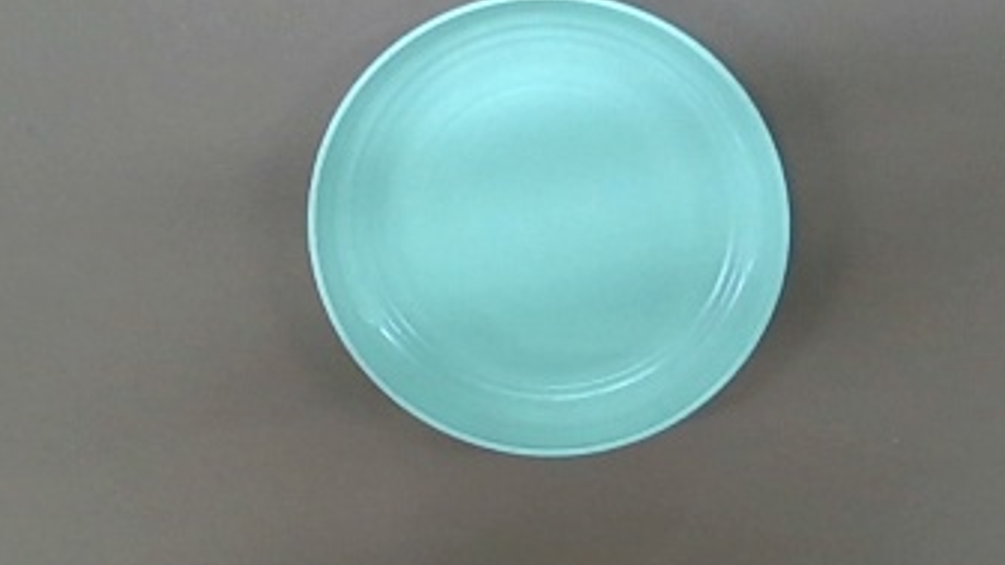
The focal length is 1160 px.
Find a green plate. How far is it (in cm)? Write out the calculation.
Pixel: (551, 198)
Edge pixels: (309, 222), (788, 222)
Apparent span = 788 - 309 = 479 px
Real span: about 19.6 cm
Distance = focal length * real span / apparent span = 1160 * 19.6 / 479 = 47.5 cm
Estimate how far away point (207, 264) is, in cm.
51.3
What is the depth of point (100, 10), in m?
0.486
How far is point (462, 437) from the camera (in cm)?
50.0
